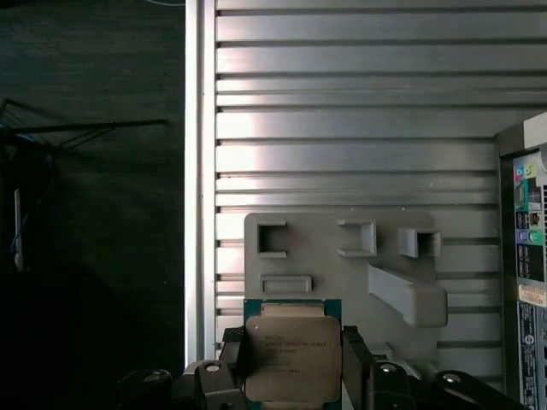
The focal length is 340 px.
Relative to the camera, the grey holder plate at 343,256 sits at a depth of 38.8 cm.
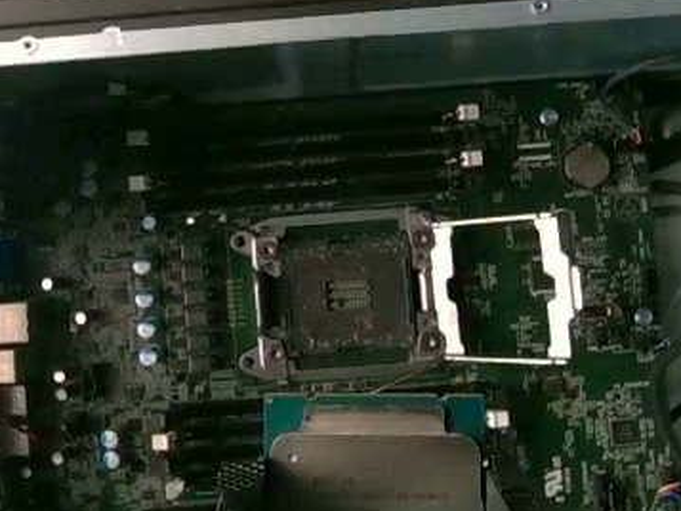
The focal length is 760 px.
Relative to the camera, pixel 98,353 sits at a depth of 35.2 cm.
